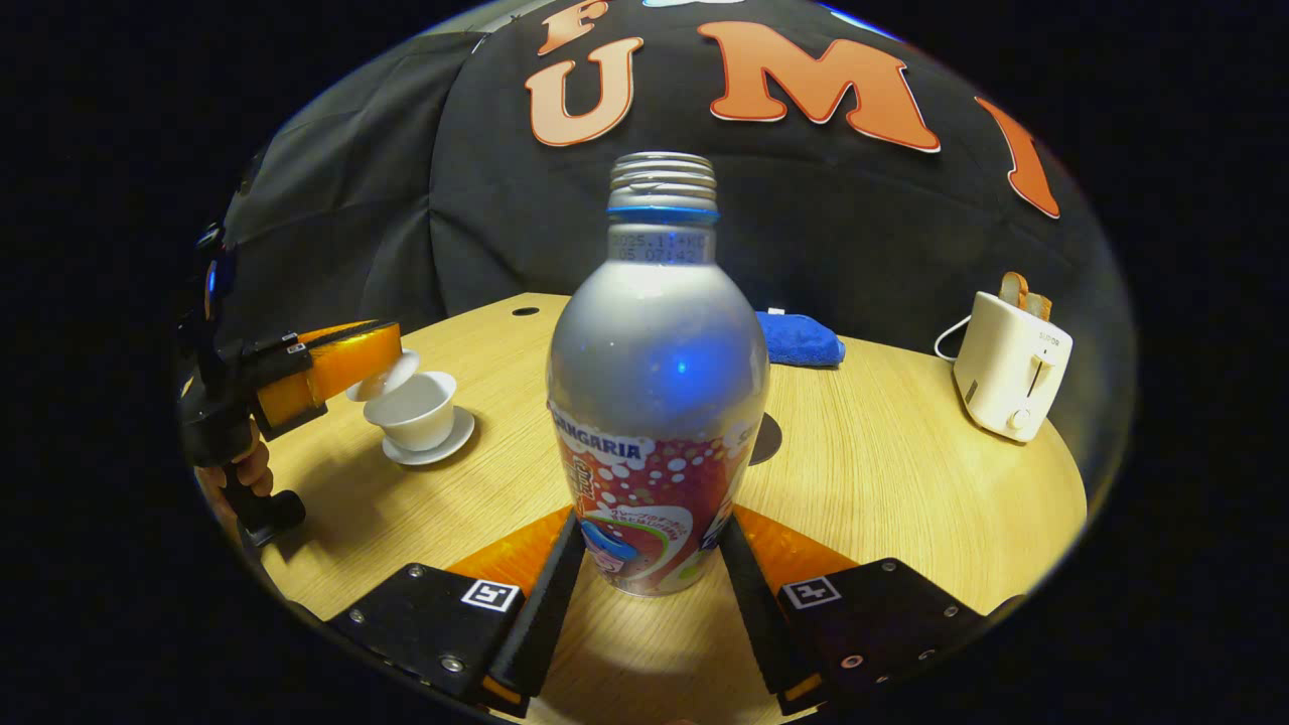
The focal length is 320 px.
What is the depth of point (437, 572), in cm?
6.6
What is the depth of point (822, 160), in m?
0.325
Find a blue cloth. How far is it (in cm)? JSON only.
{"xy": [803, 343], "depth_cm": 39.7}
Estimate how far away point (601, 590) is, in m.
0.142
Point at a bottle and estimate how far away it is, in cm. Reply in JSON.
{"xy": [660, 360], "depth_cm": 7.0}
